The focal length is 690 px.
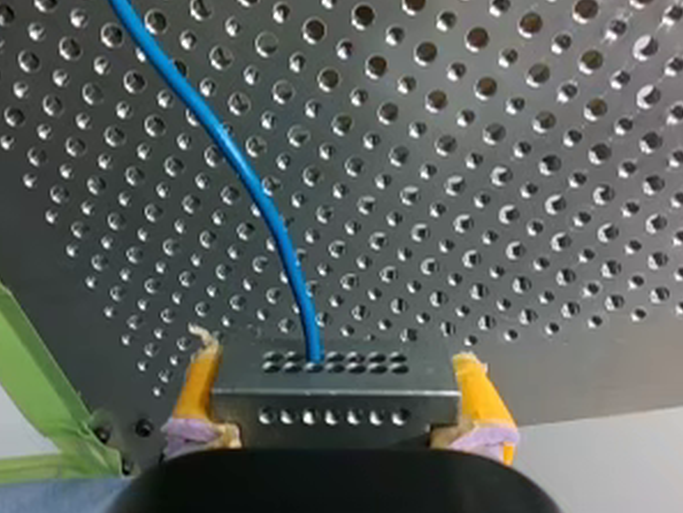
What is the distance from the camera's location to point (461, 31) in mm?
271

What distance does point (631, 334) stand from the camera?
0.347 m

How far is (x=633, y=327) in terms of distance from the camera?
34.4 cm

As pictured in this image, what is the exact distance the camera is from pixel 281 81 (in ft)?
0.944

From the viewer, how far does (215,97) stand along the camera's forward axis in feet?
0.963

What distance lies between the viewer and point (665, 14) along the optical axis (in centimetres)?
26.3

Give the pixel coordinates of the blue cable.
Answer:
[217,139]

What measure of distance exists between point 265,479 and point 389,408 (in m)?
0.038

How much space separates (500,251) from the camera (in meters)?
0.326

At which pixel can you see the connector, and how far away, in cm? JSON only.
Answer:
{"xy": [332, 396], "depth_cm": 11.2}

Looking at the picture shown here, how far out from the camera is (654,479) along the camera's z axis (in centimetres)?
41.2

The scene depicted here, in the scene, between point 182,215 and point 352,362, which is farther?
point 182,215

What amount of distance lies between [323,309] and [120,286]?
0.105m

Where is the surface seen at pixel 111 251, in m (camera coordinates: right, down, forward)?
(-0.115, -0.002, 0.343)

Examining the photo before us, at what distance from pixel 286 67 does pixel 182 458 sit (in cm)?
22.5

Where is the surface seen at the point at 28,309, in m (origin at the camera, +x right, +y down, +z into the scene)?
(-0.168, 0.028, 0.370)

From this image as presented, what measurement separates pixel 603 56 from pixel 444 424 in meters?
0.207

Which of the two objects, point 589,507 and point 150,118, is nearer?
point 150,118

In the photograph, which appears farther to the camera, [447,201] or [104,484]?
[104,484]
